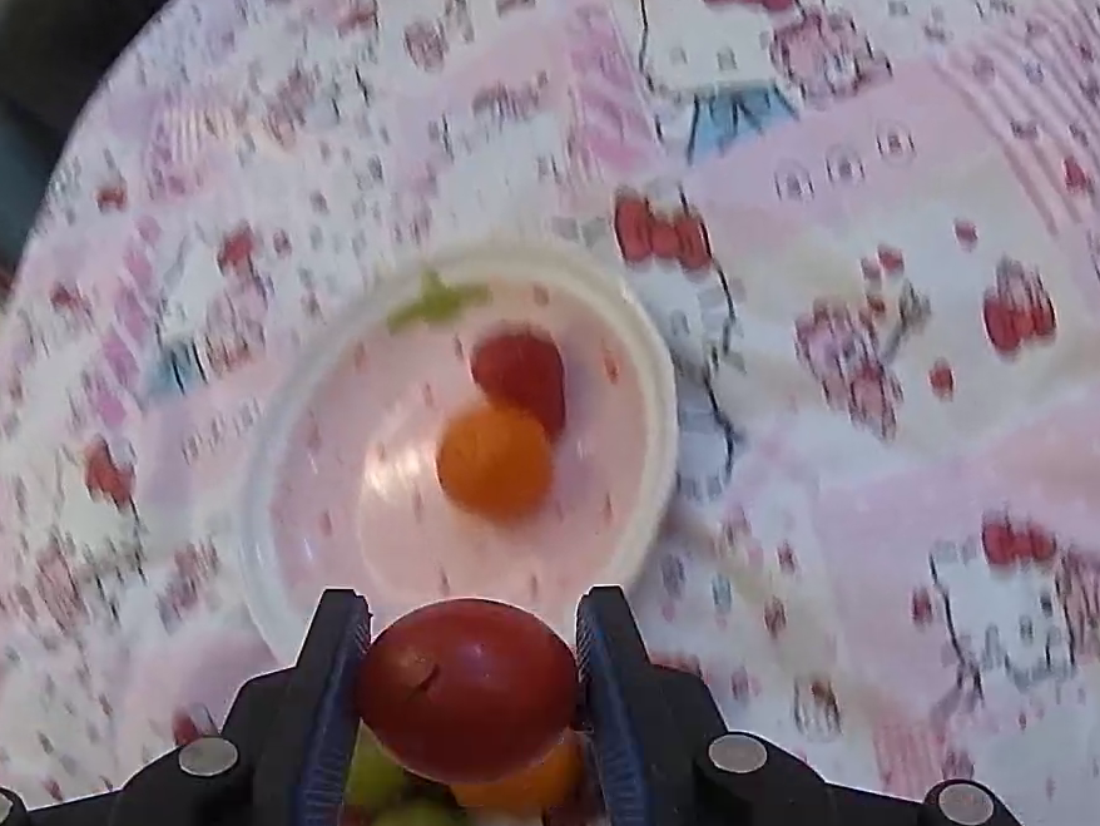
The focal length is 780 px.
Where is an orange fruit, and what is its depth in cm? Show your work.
Pixel: (492, 460)
Edges: (440, 442), (551, 479)
Apparent size = sqrt((551 - 440)^2 + (479 - 442)^2) = 117 px
Real size ≈ 4.3 cm
Depth = focal length * real size / apparent size = 780 * 4.3 / 117 = 28.7 cm
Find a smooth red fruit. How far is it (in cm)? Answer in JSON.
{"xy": [465, 687], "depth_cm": 10.3}
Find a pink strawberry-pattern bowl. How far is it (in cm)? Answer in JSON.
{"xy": [347, 507], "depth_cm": 33.9}
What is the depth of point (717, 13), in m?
0.326
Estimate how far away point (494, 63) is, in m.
0.413
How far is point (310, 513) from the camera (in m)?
0.342
